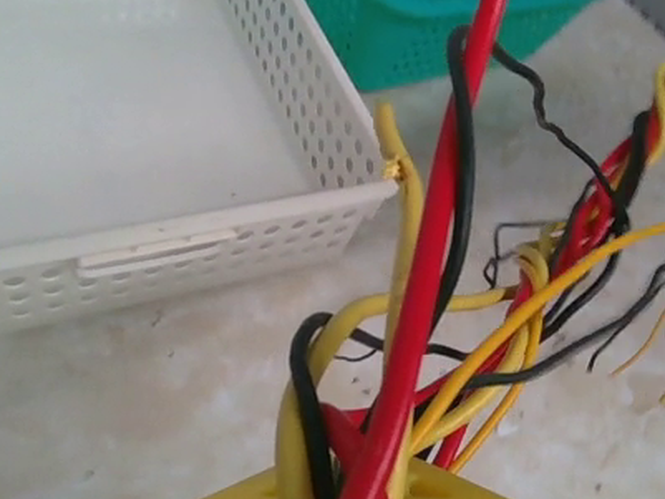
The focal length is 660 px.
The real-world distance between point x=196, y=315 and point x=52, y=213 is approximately 99 mm.
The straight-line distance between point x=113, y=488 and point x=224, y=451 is 52 mm.
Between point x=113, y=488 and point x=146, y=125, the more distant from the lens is point x=146, y=125.
